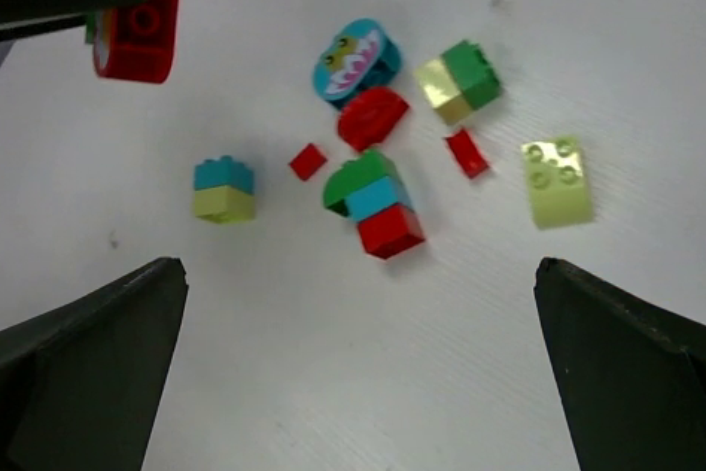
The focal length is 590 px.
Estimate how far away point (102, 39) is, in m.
0.291
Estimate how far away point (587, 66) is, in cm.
35.7
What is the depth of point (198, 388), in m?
0.417
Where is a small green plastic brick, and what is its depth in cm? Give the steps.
Location: (556, 175)
Opposite edges: (549, 141), (565, 224)
Span in pixels = √((565 - 549)² + (224 - 141)²) = 85 px
True span ≈ 4.8 cm
Distance = focal length · true span / span in pixels = 590 · 4.8 / 85 = 33.3 cm
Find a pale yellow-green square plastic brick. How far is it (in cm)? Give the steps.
Location: (224, 204)
Opposite edges: (194, 204), (253, 204)
Span in pixels = 253 - 194 = 59 px
True span ≈ 4.2 cm
Distance = focal length · true span / span in pixels = 590 · 4.2 / 59 = 42.0 cm
